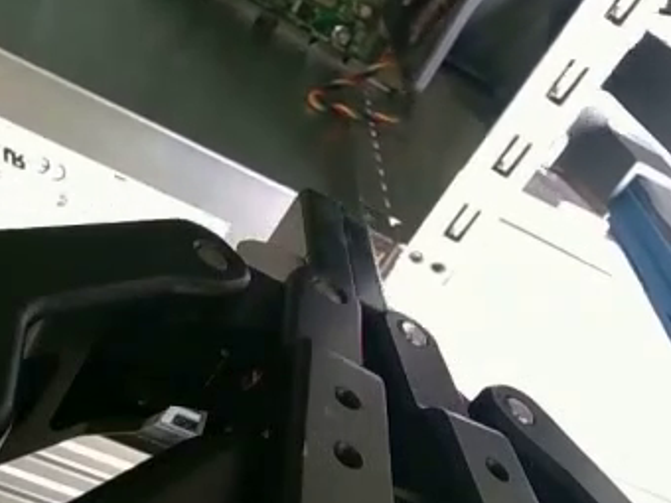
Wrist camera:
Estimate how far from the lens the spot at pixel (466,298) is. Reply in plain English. The spot at pixel (466,298) sits 17.0 in from the camera.
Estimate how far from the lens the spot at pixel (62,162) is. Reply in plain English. The spot at pixel (62,162) sits 8.4 in from the camera.
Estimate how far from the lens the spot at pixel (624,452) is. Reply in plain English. The spot at pixel (624,452) sits 19.7 in from the camera.
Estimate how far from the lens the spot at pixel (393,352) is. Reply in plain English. The spot at pixel (393,352) sits 4.5 in from the camera.
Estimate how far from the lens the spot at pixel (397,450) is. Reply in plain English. The spot at pixel (397,450) sits 4.1 in from the camera.
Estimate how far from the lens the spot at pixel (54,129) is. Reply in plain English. The spot at pixel (54,129) sits 8.2 in from the camera.
